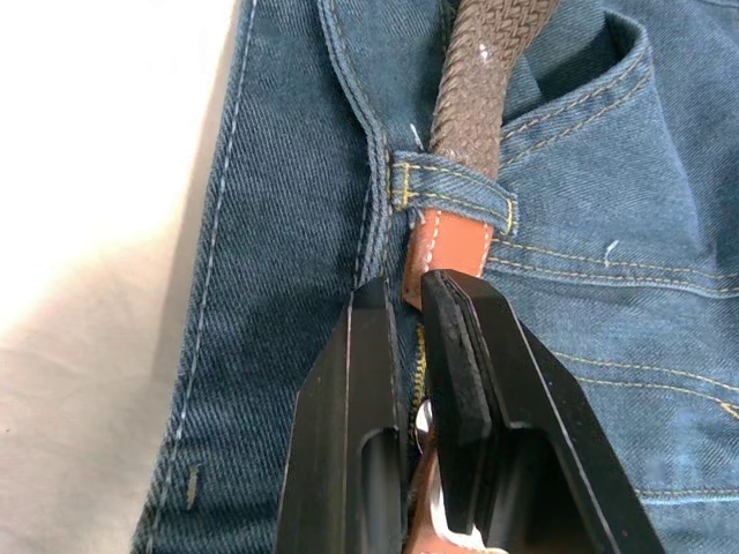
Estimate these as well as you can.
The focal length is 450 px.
estimated depth of the spot at (109, 231) (centimetres): 9.5
direct distance the spot at (713, 77)–the spot at (331, 34) (centimetres): 13.0
the spot at (396, 210) depth value (centimetres): 10.4
distance the spot at (337, 254) to the spot at (109, 231) (centimetres): 4.9
the spot at (463, 350) z distance from camera (centimetres): 6.7
the spot at (337, 254) vs the spot at (713, 77) farther: spot at (713, 77)
the spot at (269, 121) depth (from camera) (centimetres): 10.2
the spot at (331, 34) distance from lens (centimetres): 10.4
